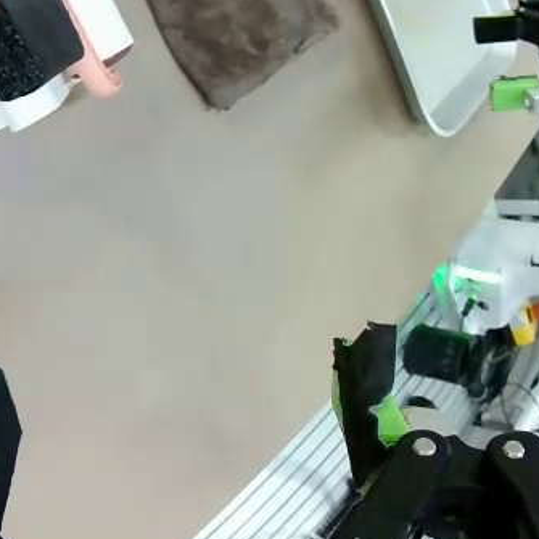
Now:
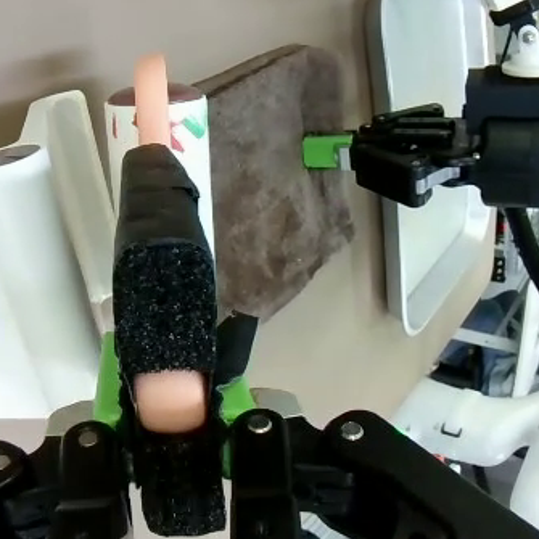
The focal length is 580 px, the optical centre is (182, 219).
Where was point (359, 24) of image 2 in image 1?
out of view
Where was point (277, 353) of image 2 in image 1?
[286, 145]
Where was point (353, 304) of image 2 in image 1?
[367, 106]
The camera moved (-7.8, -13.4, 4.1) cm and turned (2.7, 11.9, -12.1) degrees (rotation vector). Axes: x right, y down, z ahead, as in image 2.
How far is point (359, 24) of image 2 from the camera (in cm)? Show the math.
Match in image 1: out of view, so can't triangulate
Depth by eye ≈ 46.3 cm
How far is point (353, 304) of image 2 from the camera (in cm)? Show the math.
Match in image 1: (367, 106)
Lens distortion: too large to triangulate
Depth by eye ≈ 51.8 cm
